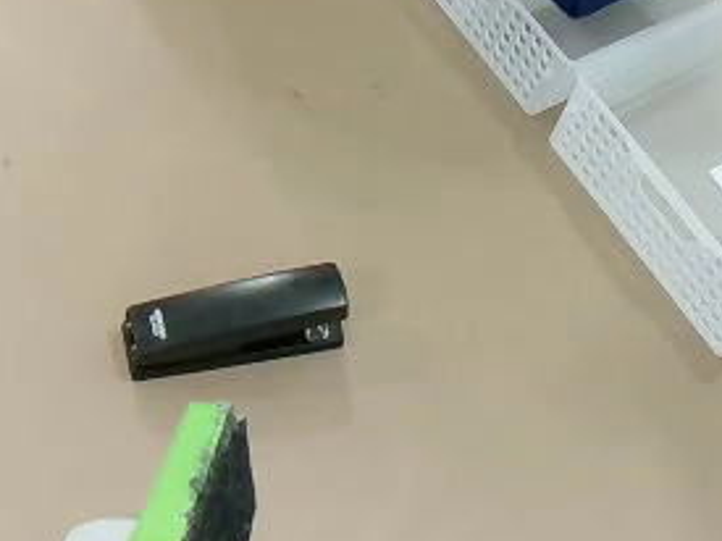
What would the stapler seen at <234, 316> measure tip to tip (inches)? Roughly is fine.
5 in.
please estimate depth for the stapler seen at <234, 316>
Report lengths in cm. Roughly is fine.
47 cm.
